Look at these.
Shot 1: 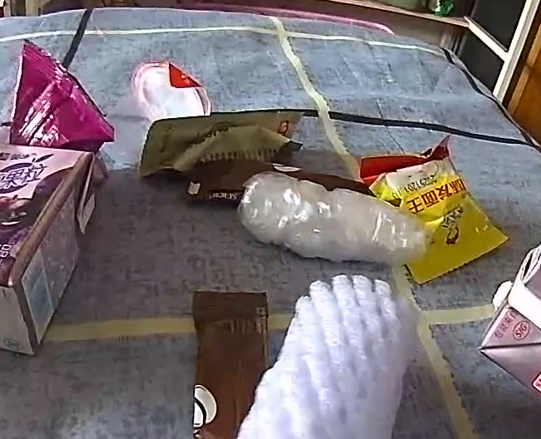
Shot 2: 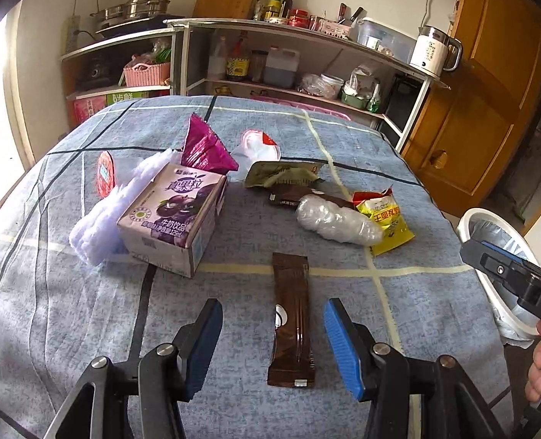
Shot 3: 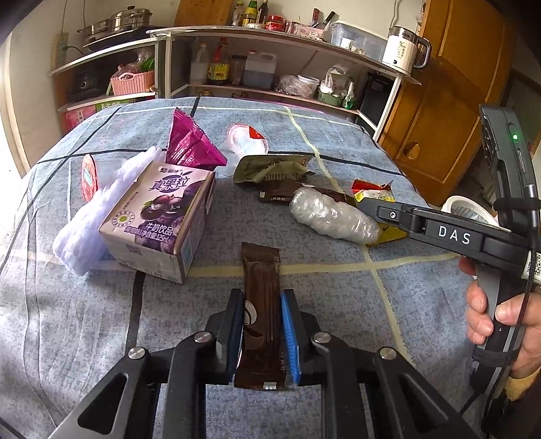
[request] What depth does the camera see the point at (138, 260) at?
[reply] 0.107 meters
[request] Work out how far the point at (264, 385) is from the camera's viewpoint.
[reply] 0.083 meters
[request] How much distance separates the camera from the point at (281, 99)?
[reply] 1.095 meters
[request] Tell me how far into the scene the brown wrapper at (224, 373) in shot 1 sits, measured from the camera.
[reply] 0.153 meters
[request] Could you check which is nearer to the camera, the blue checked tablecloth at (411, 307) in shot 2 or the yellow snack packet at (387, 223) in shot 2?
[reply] the blue checked tablecloth
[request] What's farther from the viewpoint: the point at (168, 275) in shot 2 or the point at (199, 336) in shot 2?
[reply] the point at (168, 275) in shot 2
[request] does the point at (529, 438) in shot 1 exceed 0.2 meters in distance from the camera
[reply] no
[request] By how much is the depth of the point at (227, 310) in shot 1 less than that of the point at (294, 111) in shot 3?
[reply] 0.199 meters
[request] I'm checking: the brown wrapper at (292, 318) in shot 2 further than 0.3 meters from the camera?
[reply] no
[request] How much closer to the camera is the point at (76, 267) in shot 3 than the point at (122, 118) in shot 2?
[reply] 0.223 meters
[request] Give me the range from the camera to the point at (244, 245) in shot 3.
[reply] 0.146 meters
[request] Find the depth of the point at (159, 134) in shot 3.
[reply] 0.248 meters
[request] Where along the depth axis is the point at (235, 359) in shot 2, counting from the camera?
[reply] 0.113 meters
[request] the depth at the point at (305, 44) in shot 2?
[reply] 1.010 meters
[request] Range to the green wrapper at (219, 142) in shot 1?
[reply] 0.237 meters
